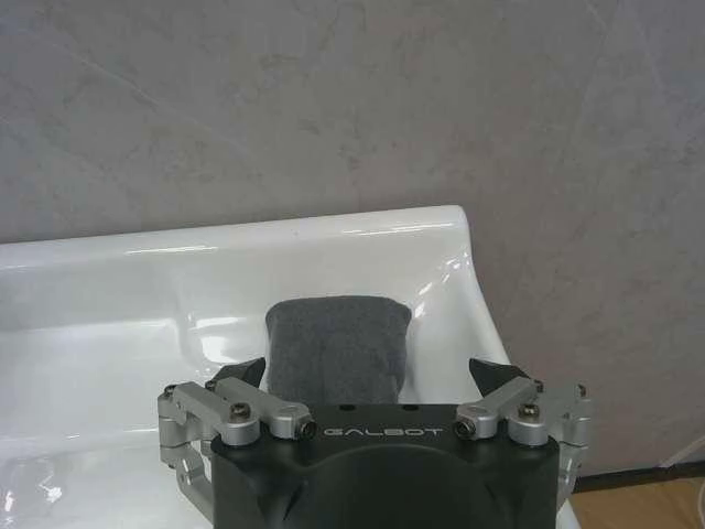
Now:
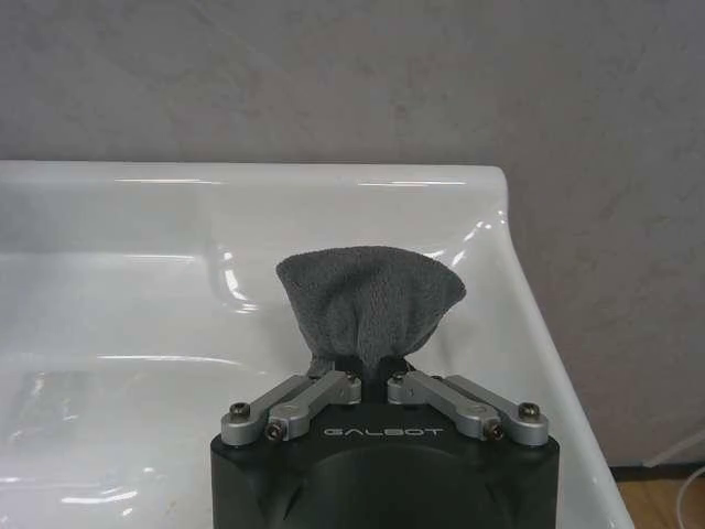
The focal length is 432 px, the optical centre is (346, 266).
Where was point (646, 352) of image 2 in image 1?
[642, 359]
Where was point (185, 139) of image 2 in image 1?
[144, 210]
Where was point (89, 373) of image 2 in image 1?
[65, 453]
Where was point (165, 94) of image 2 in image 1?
[117, 171]
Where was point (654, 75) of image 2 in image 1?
[603, 103]
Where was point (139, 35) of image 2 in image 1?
[82, 122]
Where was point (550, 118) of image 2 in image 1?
[505, 153]
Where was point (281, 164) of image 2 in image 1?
[241, 224]
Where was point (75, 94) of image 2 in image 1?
[28, 180]
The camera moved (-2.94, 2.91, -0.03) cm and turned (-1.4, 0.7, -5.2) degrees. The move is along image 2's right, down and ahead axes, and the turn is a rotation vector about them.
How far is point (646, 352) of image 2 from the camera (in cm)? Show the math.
In image 1: (642, 359)
Lens distortion: small
Corrected for the turn = (642, 359) rotated by (1.4, -0.7, 5.2) degrees = (624, 373)
Disparity in x = 624 − 646 = -22 px
Pixels from centre = 624 − 346 = 278 px
Depth = (focal length × move right − pixels from centre × move ahead) ÷ disparity = (432 × (-2.94) − 278 × (-0.03)) ÷ (-22) = (-1270.08 − (-8.34)) ÷ (-22) = -1261.74 ÷ (-22) = 57.4 cm
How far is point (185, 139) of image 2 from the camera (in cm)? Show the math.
In image 1: (144, 210)
Lens distortion: small
Corrected for the turn = (144, 210) rotated by (1.4, -0.7, 5.2) degrees = (143, 180)
Disparity in x = 143 − 185 = -42 px
Pixels from centre = 143 − 346 = -203 px
Depth = (focal length × move right − pixels from centre × move ahead) ÷ disparity = (432 × (-2.94) − (-203) × (-0.03)) ÷ (-42) = (-1270.08 − 6.09) ÷ (-42) = -1276.17 ÷ (-42) = 30.4 cm
